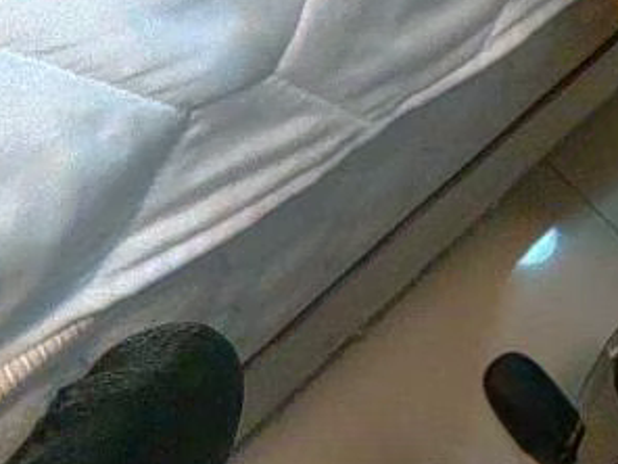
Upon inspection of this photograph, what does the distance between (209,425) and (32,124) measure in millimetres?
182

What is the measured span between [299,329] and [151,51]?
272 mm

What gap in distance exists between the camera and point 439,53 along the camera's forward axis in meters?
0.342

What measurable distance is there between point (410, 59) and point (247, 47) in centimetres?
7.8

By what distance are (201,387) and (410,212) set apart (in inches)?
16.35

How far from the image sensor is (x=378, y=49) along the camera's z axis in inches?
12.56

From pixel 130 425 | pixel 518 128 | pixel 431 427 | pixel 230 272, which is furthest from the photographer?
pixel 431 427

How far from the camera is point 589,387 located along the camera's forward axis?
56.6cm

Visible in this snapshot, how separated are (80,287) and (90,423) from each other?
0.712 feet

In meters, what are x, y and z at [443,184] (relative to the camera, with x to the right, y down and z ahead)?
(0.083, -0.028, 0.524)

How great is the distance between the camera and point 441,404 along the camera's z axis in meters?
0.786

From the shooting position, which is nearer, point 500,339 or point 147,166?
point 147,166

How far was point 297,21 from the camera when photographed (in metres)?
0.291

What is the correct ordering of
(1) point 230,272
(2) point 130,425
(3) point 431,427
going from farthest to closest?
1. (3) point 431,427
2. (1) point 230,272
3. (2) point 130,425

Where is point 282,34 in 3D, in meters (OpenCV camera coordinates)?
(-0.007, -0.063, 0.289)

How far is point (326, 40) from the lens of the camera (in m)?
0.301

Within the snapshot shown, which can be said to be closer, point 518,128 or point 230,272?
point 230,272

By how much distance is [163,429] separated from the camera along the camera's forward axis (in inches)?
3.08

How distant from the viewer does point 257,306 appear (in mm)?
419

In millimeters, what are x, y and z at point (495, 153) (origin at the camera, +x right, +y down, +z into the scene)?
(119, -49, 537)

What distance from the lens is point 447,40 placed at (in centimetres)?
34.1

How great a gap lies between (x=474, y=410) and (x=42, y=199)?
604 millimetres
